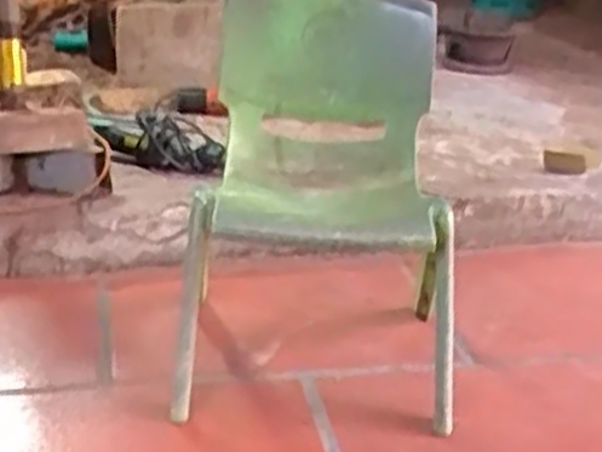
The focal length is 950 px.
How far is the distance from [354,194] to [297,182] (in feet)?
0.269

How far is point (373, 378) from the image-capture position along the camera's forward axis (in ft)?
4.334

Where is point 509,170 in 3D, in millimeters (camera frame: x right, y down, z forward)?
(431, -115, 1955)

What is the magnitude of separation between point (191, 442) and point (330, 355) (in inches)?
12.57

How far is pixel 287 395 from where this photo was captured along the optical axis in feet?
4.042

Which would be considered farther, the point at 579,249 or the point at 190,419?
the point at 579,249

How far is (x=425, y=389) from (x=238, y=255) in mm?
458

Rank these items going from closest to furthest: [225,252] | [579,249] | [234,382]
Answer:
[234,382] → [225,252] → [579,249]

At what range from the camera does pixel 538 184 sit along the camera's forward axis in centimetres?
185.2

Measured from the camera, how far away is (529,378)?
4.351 ft

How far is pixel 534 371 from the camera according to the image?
135.7cm

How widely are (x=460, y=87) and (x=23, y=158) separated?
1.316m

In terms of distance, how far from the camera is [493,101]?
2413mm

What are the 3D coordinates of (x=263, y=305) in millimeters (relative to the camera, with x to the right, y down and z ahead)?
(-61, 129, 1540)

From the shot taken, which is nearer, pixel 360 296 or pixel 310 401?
pixel 310 401

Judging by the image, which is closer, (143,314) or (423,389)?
(423,389)

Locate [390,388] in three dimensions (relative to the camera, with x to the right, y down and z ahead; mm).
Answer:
(123, 222, 1298)

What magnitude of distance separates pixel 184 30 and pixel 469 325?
0.968 m

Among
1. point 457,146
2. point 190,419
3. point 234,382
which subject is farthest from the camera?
point 457,146

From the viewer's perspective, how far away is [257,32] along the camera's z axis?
130.4cm

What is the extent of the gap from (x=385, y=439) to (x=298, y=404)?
0.118 metres

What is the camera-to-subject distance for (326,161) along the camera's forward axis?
1293 millimetres

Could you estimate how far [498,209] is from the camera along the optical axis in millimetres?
1773
